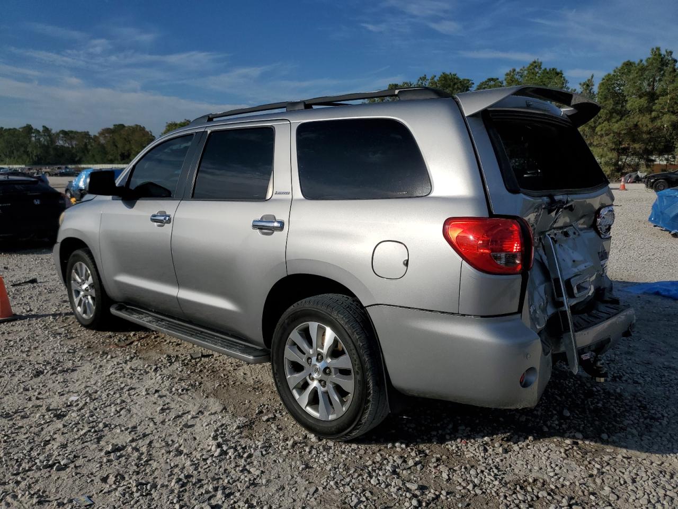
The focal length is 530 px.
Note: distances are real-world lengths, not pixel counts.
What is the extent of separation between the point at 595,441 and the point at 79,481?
9.45 feet

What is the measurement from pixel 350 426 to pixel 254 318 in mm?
963

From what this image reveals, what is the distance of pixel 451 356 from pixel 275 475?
114 cm

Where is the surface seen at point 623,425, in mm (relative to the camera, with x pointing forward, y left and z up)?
(3289, -1758, -1057)

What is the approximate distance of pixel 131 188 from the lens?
4680mm

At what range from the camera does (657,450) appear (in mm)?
3012

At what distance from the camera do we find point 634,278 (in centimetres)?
743

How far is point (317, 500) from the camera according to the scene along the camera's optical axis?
262 centimetres

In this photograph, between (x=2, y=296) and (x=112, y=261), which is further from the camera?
(x=2, y=296)

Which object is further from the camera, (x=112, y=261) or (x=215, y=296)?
(x=112, y=261)

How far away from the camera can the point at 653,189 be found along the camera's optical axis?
87.6ft

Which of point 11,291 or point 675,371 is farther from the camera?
point 11,291

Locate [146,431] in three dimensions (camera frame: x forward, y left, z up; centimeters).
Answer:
(329, 119, -109)

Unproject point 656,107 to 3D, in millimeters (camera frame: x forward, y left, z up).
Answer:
(43250, -25825, 11954)

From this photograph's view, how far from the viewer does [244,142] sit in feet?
12.2

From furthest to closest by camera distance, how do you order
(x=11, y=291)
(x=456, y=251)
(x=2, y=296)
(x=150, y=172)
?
(x=11, y=291), (x=2, y=296), (x=150, y=172), (x=456, y=251)

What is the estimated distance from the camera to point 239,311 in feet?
11.7

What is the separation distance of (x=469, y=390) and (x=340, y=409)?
0.76 metres

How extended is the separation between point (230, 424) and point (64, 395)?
1.36 meters

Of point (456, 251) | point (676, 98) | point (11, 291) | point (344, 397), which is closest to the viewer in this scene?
point (456, 251)

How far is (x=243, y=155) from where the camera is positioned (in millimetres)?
3709

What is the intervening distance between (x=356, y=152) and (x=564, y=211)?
1239 millimetres

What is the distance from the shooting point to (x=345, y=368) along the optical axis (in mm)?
2959
